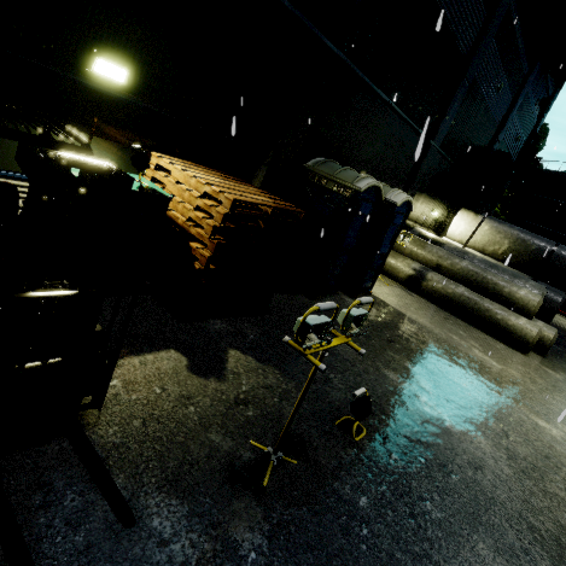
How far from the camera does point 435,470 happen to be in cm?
484

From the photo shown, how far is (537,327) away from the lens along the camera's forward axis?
11.7 meters

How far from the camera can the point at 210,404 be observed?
435cm

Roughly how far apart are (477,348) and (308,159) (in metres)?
6.77

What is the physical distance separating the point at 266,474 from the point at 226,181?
437 centimetres

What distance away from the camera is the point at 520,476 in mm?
5473

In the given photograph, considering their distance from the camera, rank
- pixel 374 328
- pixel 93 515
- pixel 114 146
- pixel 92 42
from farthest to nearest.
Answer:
pixel 374 328
pixel 114 146
pixel 92 42
pixel 93 515

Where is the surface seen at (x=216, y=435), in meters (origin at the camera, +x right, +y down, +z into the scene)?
(-0.66, 1.51, 3.99)

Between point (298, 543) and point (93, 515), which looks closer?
point (93, 515)

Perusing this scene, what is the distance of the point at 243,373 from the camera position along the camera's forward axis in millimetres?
5120

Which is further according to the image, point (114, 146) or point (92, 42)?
point (114, 146)

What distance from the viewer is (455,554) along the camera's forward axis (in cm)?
379

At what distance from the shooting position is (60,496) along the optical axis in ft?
9.50

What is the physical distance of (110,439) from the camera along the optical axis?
3.47 meters

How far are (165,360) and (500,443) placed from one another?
523cm

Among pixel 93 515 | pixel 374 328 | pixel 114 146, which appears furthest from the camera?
pixel 374 328

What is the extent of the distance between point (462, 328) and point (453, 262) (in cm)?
275

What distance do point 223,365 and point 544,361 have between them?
1143 centimetres

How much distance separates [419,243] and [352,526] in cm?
1201

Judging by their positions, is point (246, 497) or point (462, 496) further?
point (462, 496)

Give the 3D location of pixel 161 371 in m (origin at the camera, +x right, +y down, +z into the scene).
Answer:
(-1.39, 0.99, 4.54)

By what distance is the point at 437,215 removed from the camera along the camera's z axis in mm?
19061

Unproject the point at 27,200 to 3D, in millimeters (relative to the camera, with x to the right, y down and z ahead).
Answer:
(-1537, -499, 2350)
